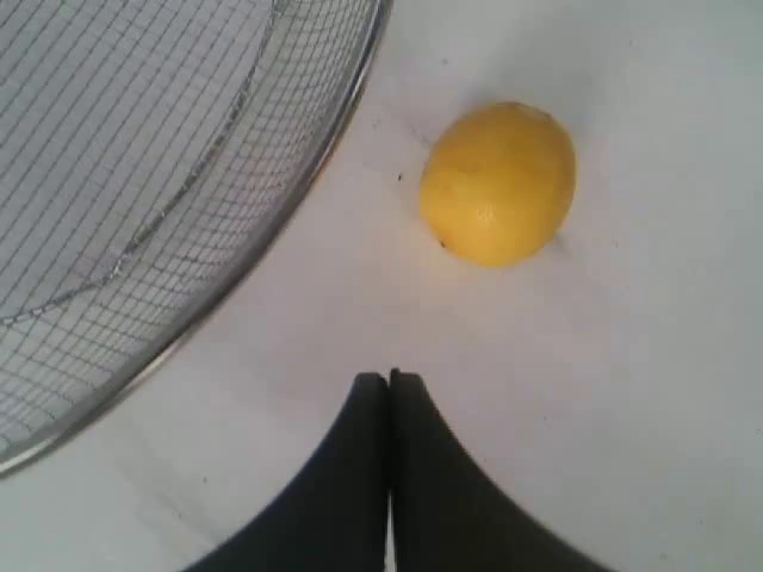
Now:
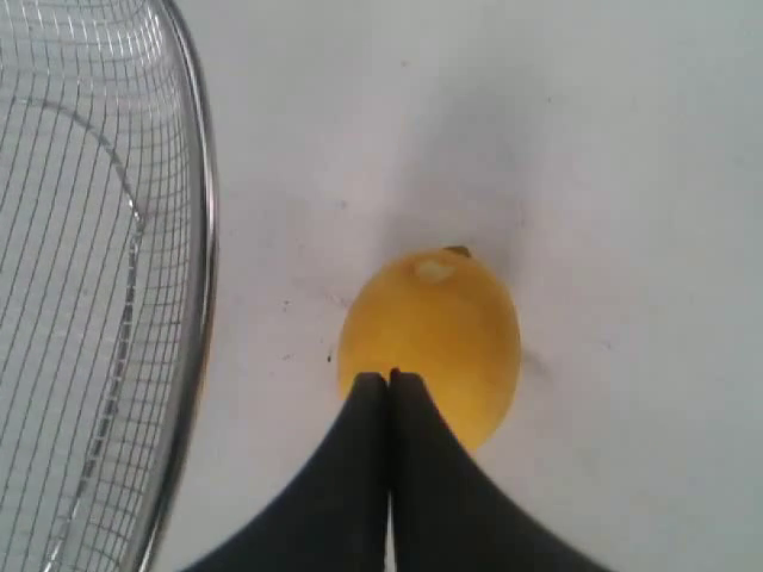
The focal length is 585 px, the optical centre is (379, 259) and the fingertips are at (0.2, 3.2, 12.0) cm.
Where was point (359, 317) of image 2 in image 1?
[455, 138]
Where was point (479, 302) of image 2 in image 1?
[560, 147]
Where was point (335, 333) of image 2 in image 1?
[410, 160]
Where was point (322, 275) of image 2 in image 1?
[412, 110]
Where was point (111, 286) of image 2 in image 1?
[244, 47]
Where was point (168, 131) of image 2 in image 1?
out of view
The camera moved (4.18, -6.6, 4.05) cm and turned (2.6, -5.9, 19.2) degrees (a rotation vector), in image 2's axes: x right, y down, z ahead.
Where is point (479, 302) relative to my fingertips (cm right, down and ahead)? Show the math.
In image 1: (560, 147)
Lens distortion: small
With the camera's turn undone = (560, 147) rotated by (-2.6, 5.9, -19.2) degrees = (581, 106)
Disparity in y = 106 - 302 = -196 px
Pixels from centre = 106 - 259 = -153 px
Depth = (focal length * move down - pixels from centre * move ahead) / disparity = (585 * (-6.6) - (-153) * 4.05) / (-196) = (-3861 - (-619.65)) / (-196) = -3241.35 / (-196) = 16.5 cm
Right of the camera = (x - centre x) * depth / focal length = (479 - 379) * 16.5 / 585 = 2.8 cm
Down from the camera = (y - centre y) * depth / focal length = (302 - 259) * 16.5 / 585 = 1.2 cm
From the fingertips = (right, down, depth) - fingertips = (2.8, 1.2, 16.5) - (0.2, 3.2, 12.0) = (2.6, -2.0, 4.5) cm
Between the fingers? no
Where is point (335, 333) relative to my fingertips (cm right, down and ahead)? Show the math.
In image 1: (410, 160)
Lens distortion: small
With the camera's turn undone = (410, 160) rotated by (-2.6, 5.9, -19.2) degrees = (439, 171)
Disparity in y = 171 - 333 = -162 px
Pixels from centre = 171 - 259 = -88 px
Depth = (focal length * move down - pixels from centre * move ahead) / disparity = (585 * (-6.6) - (-88) * 4.05) / (-162) = (-3861 - (-356.4)) / (-162) = -3504.6 / (-162) = 21.6 cm
Right of the camera = (x - centre x) * depth / focal length = (335 - 379) * 21.6 / 585 = -1.6 cm
Down from the camera = (y - centre y) * depth / focal length = (333 - 259) * 21.6 / 585 = 2.7 cm
From the fingertips = (right, down, depth) - fingertips = (-1.6, 2.7, 21.6) - (0.2, 3.2, 12.0) = (-1.8, -0.5, 9.6) cm
Between the fingers? no
